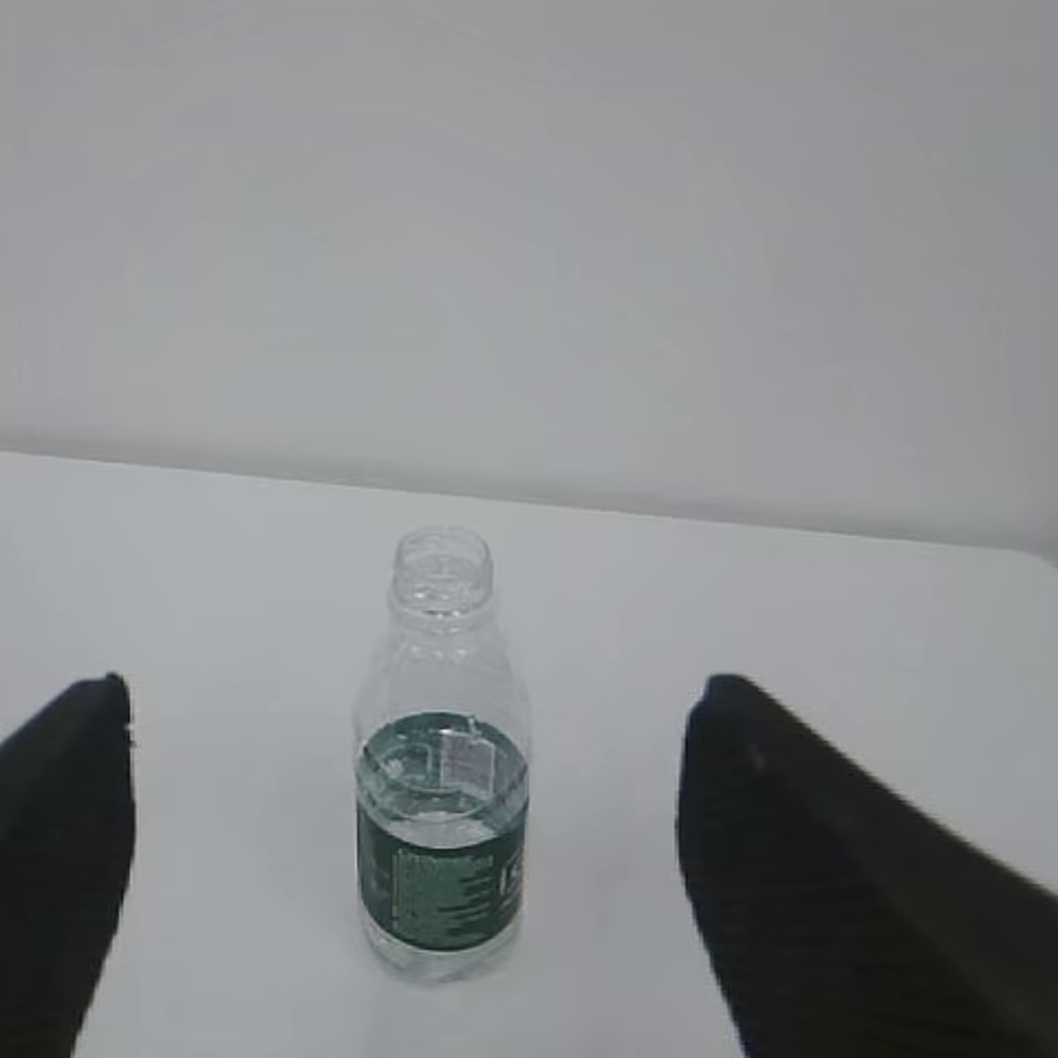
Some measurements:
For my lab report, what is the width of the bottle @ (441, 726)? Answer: 5.5 cm
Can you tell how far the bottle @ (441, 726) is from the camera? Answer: 33.1 cm
